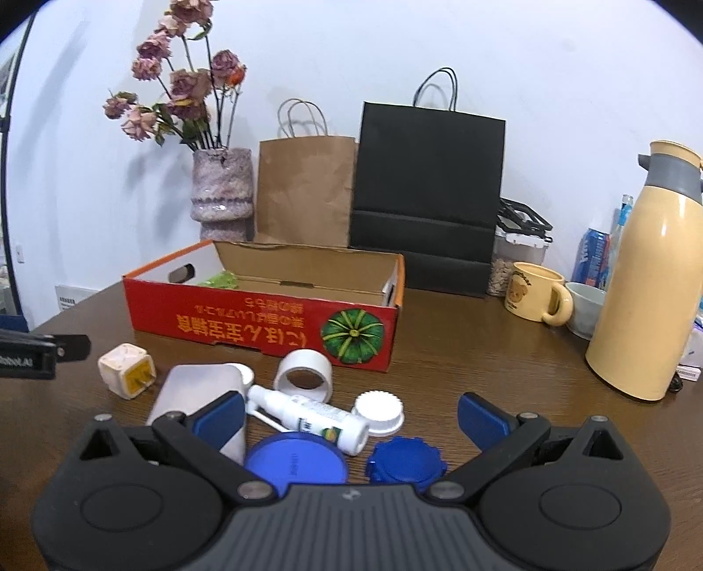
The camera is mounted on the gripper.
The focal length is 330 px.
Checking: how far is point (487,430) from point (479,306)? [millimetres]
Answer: It comes to 447 mm.
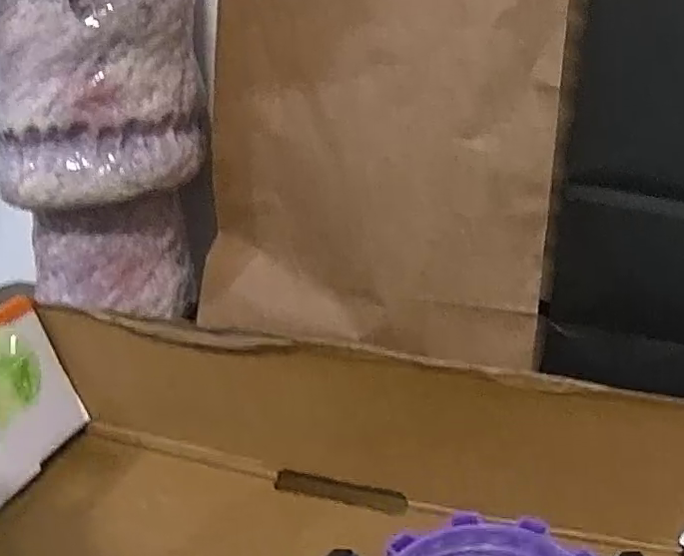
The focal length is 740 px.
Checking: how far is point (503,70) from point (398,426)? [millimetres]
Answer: It comes to 177 mm.
